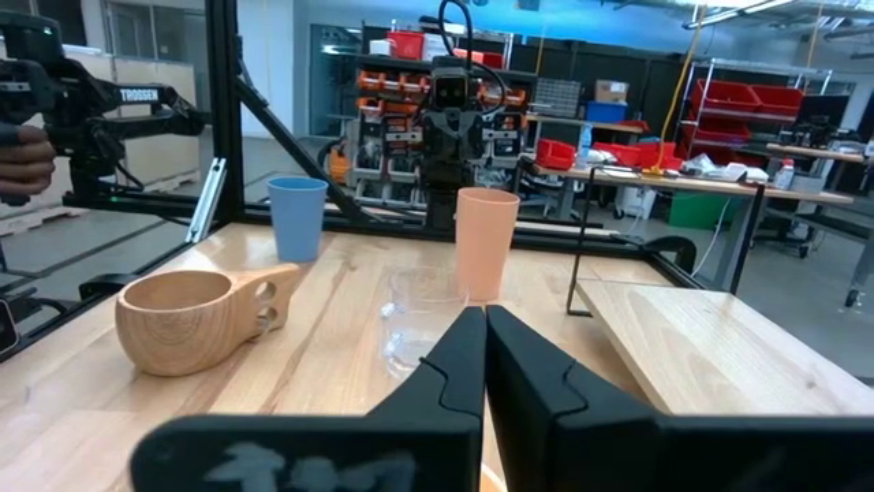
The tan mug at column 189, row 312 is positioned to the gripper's left.
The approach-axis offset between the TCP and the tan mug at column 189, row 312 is two hundred three millimetres.
